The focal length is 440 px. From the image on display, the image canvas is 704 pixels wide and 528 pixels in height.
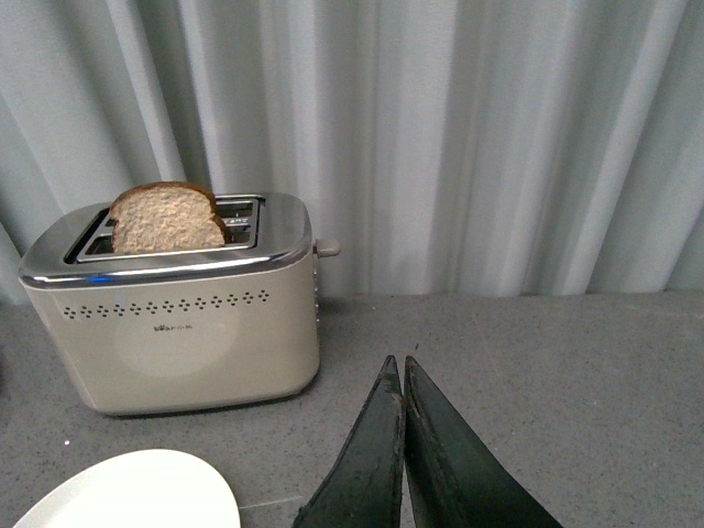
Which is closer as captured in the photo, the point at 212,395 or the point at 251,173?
the point at 212,395

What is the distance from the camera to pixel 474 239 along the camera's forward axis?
638 millimetres

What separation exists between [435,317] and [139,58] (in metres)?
0.47

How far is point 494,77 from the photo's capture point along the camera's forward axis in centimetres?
52.2

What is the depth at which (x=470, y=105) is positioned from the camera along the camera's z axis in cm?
53.5

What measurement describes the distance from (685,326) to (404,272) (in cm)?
38.0

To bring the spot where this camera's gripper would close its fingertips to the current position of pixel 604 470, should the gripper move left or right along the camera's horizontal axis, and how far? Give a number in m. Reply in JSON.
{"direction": "right", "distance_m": 0.222}

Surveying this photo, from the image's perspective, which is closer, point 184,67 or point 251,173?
point 184,67

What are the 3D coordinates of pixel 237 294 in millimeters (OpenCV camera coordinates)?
(-100, 22, 379)

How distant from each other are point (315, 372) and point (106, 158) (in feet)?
1.17

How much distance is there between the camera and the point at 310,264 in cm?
40.9

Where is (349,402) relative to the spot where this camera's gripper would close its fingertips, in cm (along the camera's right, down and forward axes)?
(-1.2, 12.0, 37.0)

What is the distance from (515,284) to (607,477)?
0.30m

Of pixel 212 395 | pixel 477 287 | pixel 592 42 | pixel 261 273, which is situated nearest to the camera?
pixel 261 273

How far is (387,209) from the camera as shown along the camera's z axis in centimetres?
60.9

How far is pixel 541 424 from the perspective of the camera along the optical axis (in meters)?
0.44

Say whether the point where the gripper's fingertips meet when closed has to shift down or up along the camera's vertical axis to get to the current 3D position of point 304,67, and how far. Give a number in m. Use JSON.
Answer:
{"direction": "up", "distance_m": 0.245}

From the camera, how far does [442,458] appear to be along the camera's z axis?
0.07 meters

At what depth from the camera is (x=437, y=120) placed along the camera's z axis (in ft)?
1.67

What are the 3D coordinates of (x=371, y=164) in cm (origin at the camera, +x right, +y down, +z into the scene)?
(2.5, -14.1, 59.0)

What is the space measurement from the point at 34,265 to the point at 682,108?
28.34 inches

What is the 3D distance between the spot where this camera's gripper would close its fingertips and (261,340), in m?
0.33

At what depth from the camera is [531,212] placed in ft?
1.88

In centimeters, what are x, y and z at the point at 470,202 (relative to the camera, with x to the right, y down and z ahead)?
(16.4, -9.3, 61.3)

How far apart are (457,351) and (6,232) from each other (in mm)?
614

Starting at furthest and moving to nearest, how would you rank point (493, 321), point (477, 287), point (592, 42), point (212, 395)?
point (477, 287) → point (493, 321) → point (592, 42) → point (212, 395)

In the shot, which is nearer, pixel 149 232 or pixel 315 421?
pixel 149 232
